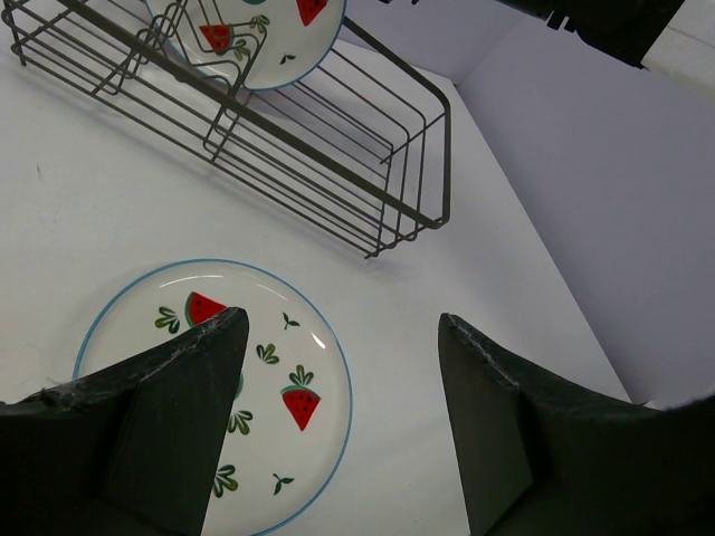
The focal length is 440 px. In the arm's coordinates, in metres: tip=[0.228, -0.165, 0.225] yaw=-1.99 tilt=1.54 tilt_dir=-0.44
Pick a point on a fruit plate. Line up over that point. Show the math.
Fruit plate: at (219, 36)
Spot straight below the gripper: (167, 454)
Error right in the image ≈ -0.069 m, ignoring height (the point only appears right of the landing spot because of the viewpoint)
Error up in the image ≈ 0.403 m
Image right, in the arm's axes = (cos(yaw), sin(yaw)) = (cos(-1.99), sin(-1.99)) = (-0.407, -0.913)
Image up, in the arm's axes = (-sin(yaw), cos(yaw)) = (0.913, -0.407)
Move = error right · image right + error up · image up = -0.069 · (-0.407, -0.913) + 0.403 · (0.913, -0.407) = (0.396, -0.101) m
Goal = tip + move = (0.228, -0.165) + (0.396, -0.101) = (0.624, -0.266) m
Length of the move = √(0.396² + (-0.101)²) = 0.409 m
Lined up before moving (within 0.02 m)? 0.409 ≥ 0.02, so no
